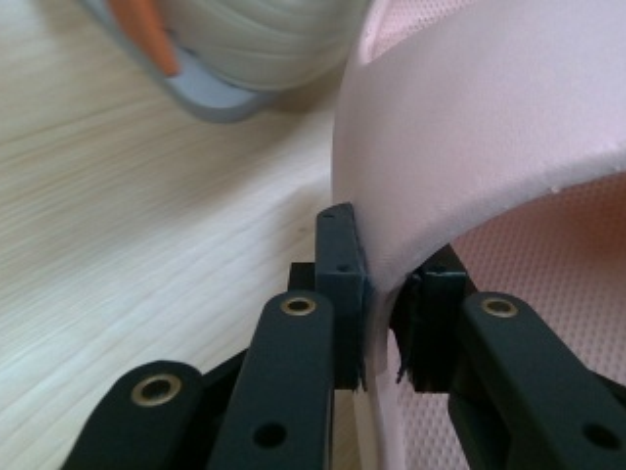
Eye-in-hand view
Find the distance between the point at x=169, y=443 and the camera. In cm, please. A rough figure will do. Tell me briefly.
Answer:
5 centimeters from the camera.
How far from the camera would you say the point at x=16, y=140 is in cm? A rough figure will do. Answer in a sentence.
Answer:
It's 19 centimeters away.
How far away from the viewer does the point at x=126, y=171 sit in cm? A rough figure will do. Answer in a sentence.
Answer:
It's about 20 centimeters away.
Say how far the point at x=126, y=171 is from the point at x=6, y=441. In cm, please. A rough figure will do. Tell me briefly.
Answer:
About 11 centimeters.
